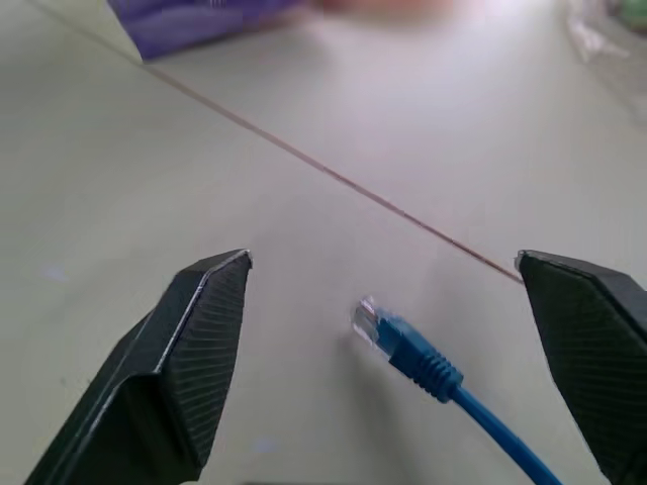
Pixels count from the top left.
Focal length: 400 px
The actual distance between the surface at (208,314) and the surface at (380,450) is close to 7.3cm.
The camera sees the surface at (627,430) at a depth of 6.3cm.
The additional distance from the camera to the surface at (269,151), beyond the surface at (186,299), is 12.4cm.
The surface at (208,314) is at a depth of 7.3cm.
The depth of the surface at (425,257) is 16.0cm.
The Euclidean distance from the surface at (269,151) to the surface at (425,257) measures 9.0cm.
The range from the camera to the surface at (380,450) is 11.4cm.
